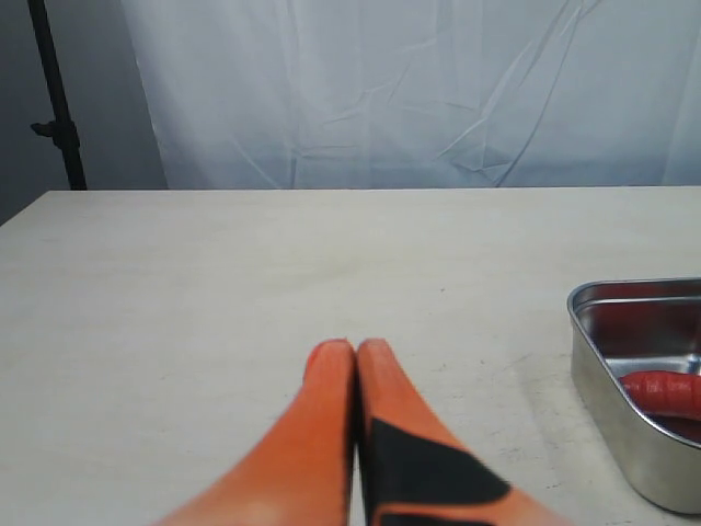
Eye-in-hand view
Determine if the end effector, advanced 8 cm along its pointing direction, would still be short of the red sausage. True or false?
True.

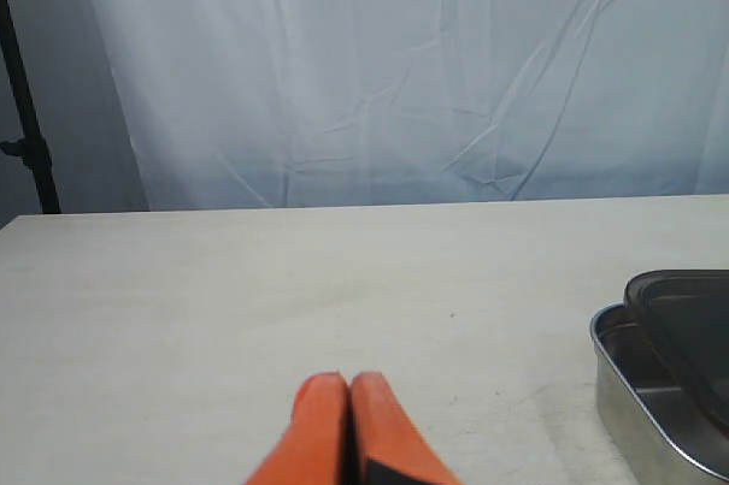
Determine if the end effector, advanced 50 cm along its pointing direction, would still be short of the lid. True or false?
False.

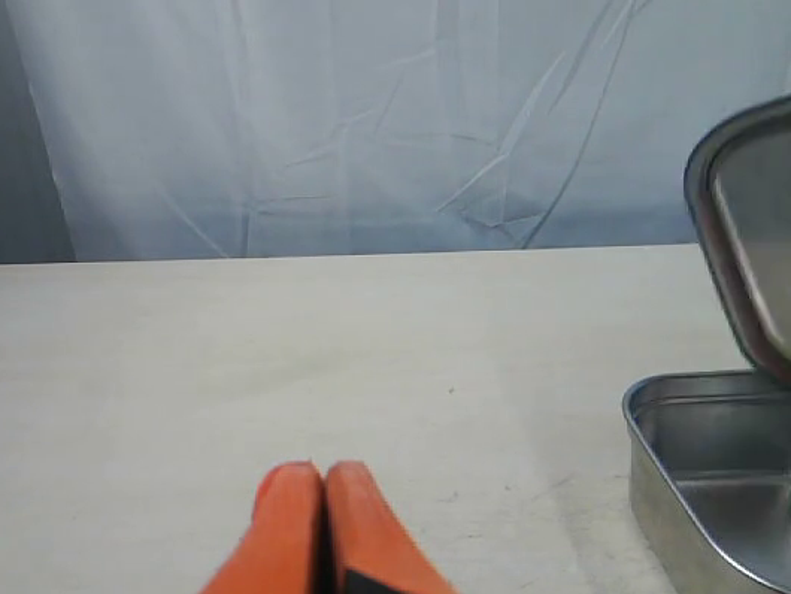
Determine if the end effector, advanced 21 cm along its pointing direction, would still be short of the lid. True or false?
False.

